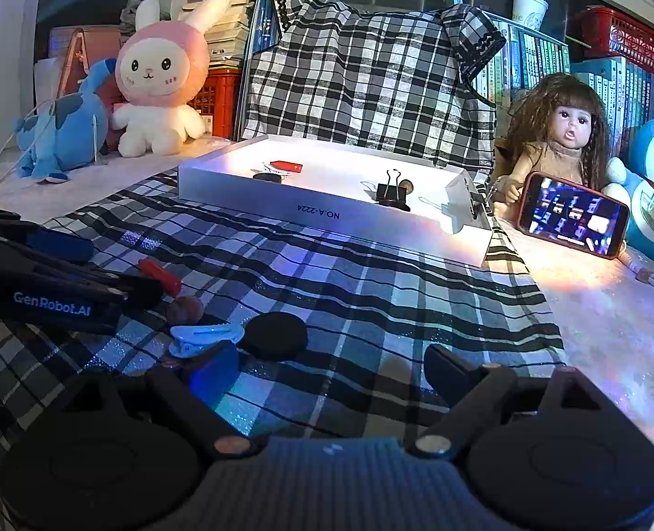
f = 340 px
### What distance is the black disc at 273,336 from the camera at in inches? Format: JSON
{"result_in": 6.9}

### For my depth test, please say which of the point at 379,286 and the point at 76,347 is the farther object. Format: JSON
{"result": "point at 379,286"}

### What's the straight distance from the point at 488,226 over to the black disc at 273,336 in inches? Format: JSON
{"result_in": 8.2}

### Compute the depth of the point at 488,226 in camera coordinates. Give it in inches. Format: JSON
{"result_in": 10.8}

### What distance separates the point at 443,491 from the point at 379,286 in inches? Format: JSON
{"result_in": 7.6}

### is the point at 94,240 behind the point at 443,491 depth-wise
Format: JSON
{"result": true}

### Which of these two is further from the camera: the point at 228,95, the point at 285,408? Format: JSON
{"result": "point at 228,95"}

